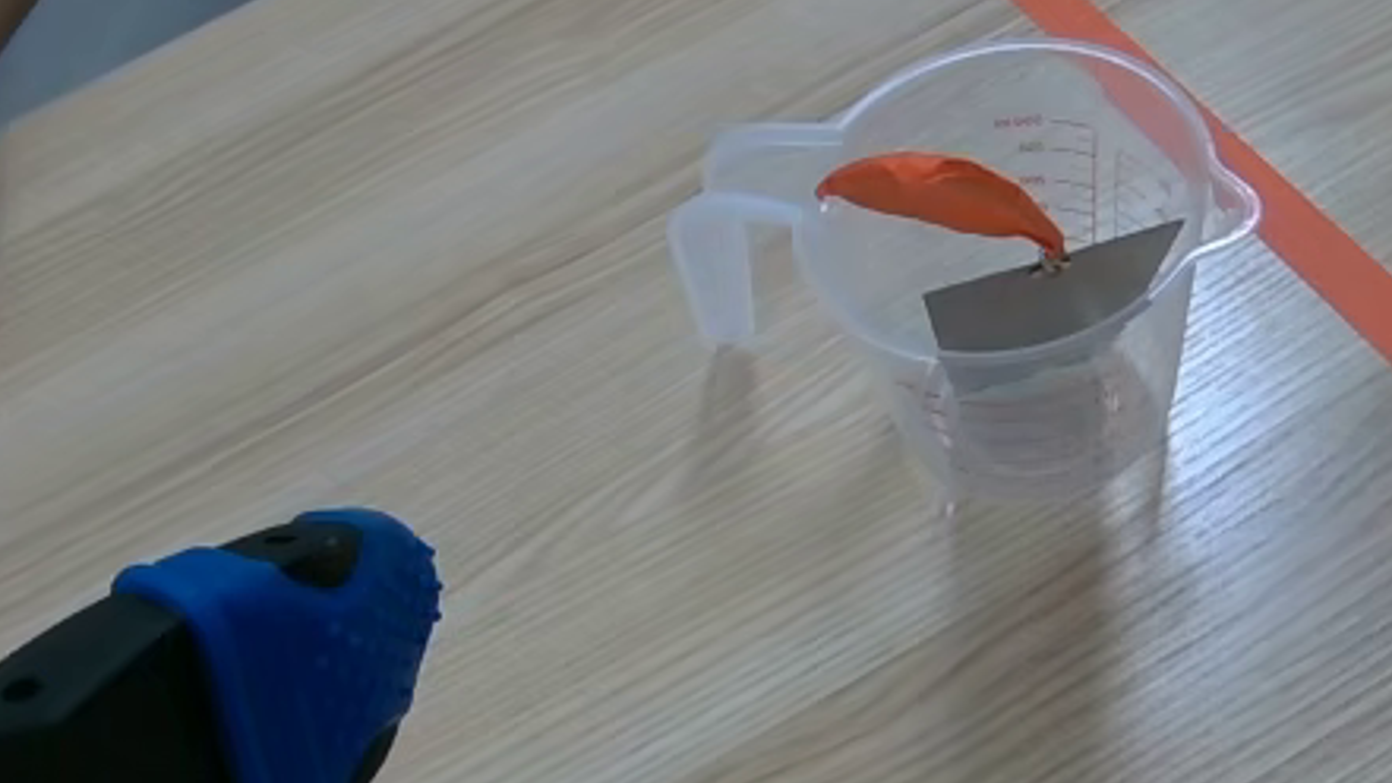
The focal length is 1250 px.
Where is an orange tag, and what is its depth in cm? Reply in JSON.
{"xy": [954, 194], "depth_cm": 25.6}
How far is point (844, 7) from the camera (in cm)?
43.6
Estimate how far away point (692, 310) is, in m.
0.384
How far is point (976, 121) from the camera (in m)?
0.306
